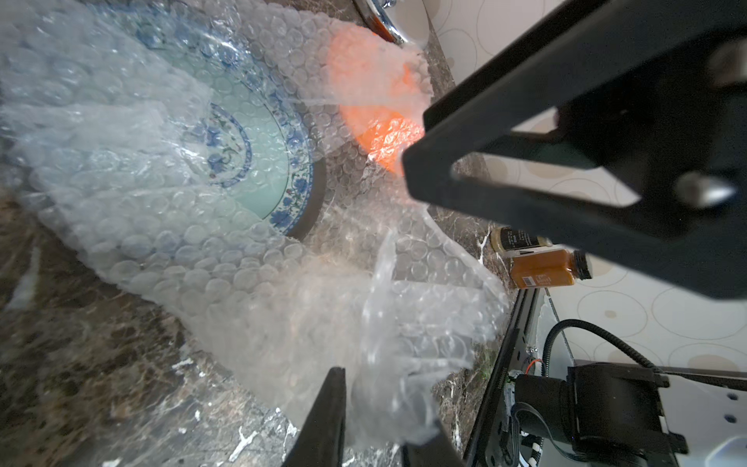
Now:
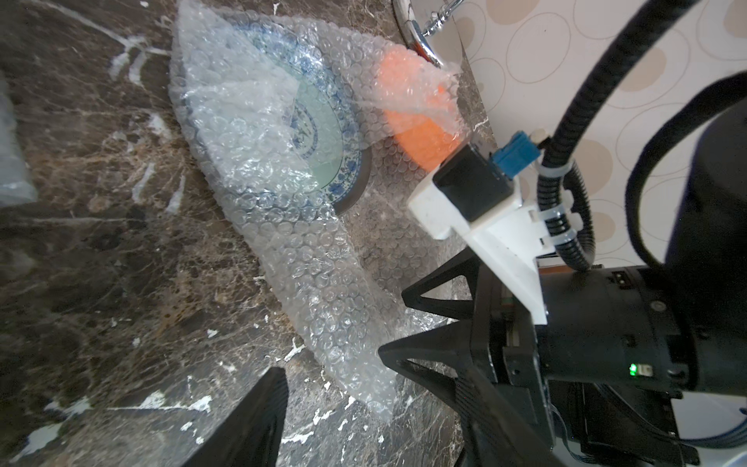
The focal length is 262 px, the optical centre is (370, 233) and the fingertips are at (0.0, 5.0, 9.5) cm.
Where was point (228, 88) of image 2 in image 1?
[84, 106]
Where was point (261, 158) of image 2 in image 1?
[152, 199]
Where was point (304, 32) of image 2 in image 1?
[219, 12]
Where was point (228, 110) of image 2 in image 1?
[86, 139]
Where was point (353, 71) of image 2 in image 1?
[294, 60]
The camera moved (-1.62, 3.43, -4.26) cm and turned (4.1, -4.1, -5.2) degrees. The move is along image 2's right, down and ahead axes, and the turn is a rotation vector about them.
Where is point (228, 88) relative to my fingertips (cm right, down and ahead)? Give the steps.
In image 1: (84, 106)
Lens distortion: small
With the camera's turn undone = (84, 106) rotated by (-4.1, 4.1, 5.2) degrees = (141, 114)
Parallax in x = 141 - 228 = -87 px
Pixels from centre = 141 - 370 = -229 px
Depth = (focal length · move right - pixels from centre · move ahead) / parallax = (262 · (-1.62) - (-229) · (-4.26)) / (-87) = (-424.44 - 975.54) / (-87) = -1399.98 / (-87) = 16.1 cm
Right of the camera ≈ -8.7 cm
Down from the camera ≈ -8.4 cm
Offset = (right, down, depth) - fingertips = (-8.7, -8.4, 16.1) - (0.0, 5.0, 9.5) = (-8.7, -13.4, 6.6) cm
Is that point where the fingertips would close? no
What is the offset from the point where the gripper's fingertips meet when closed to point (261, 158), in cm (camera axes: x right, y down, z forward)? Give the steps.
In image 1: (152, 199)
Lens distortion: small
With the camera's turn undone = (152, 199) rotated by (-4.1, 4.1, 5.2) degrees = (187, 202)
Parallax in x = 187 - 261 = -74 px
Pixels from centre = 187 - 370 = -183 px
Depth = (focal length · move right - pixels from centre · move ahead) / parallax = (262 · (-1.62) - (-183) · (-4.26)) / (-74) = (-424.44 - 779.58) / (-74) = -1204.02 / (-74) = 16.3 cm
Right of the camera ≈ -6.7 cm
Down from the camera ≈ -4.3 cm
Offset = (right, down, depth) - fingertips = (-6.7, -4.3, 16.3) - (0.0, 5.0, 9.5) = (-6.7, -9.3, 6.8) cm
Is that point where the fingertips would close? no
